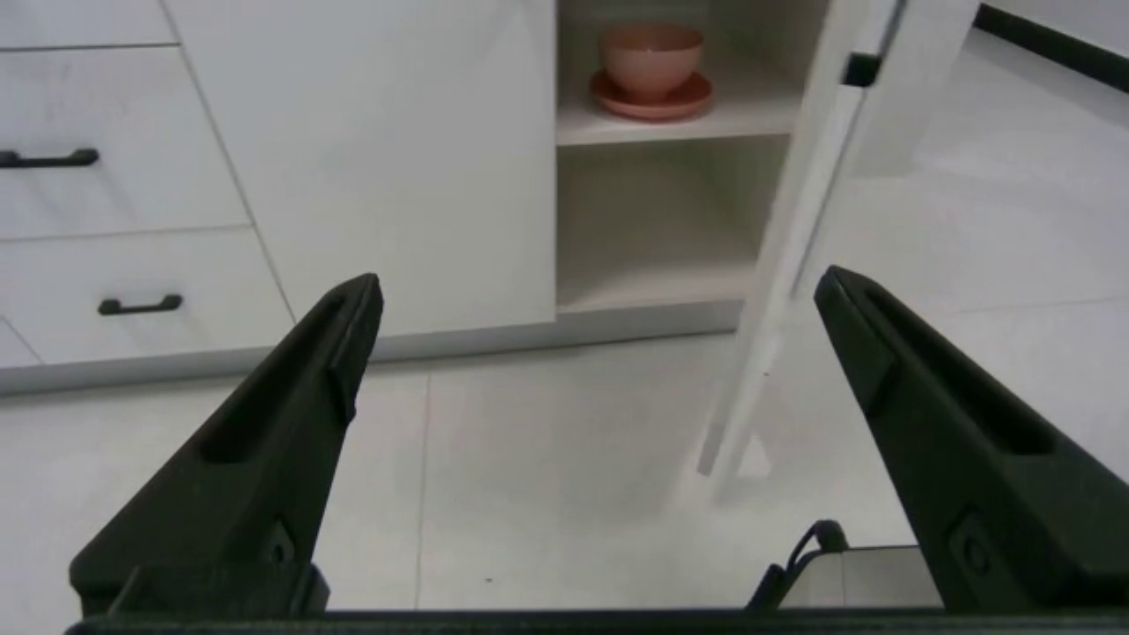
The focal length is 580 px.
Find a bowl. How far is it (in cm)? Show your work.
Position in the image: (644, 64)
Endpoints: (604, 63), (697, 63)
Apparent size = 697 - 604 = 93 px
Physical size ≈ 12.3 cm
Depth = focal length · physical size / apparent size = 580 · 12.3 / 93 = 76.7 cm
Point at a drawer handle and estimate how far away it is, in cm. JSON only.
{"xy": [170, 302], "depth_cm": 77.8}
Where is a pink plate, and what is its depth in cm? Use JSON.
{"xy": [692, 96], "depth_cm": 76.9}
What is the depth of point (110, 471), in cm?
82.5
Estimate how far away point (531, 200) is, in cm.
76.4
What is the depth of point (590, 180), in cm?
112.6
